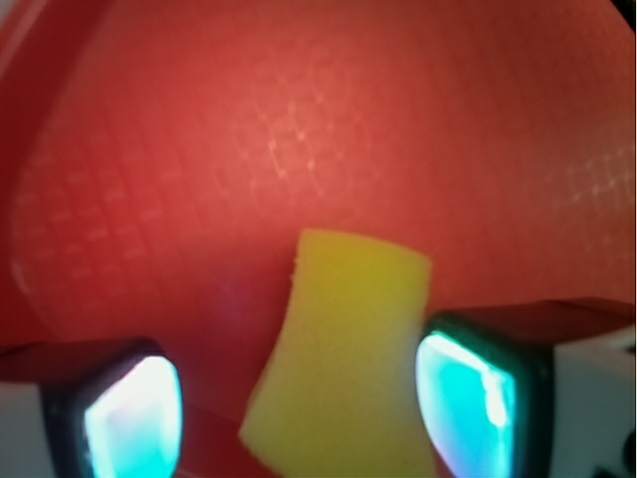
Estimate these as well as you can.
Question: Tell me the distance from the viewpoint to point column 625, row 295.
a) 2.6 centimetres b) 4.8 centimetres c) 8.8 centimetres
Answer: c

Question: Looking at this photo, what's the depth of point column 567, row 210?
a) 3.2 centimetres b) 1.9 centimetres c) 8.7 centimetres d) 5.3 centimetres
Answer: c

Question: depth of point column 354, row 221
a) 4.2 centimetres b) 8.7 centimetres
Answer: b

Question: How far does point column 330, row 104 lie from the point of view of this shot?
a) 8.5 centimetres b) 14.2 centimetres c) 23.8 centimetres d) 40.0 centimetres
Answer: a

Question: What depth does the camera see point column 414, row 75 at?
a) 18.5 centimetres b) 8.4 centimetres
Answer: b

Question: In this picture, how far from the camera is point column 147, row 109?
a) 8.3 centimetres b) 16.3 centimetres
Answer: a

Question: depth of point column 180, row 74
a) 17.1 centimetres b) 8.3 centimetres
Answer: b

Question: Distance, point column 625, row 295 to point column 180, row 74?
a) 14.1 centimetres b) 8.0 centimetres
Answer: a

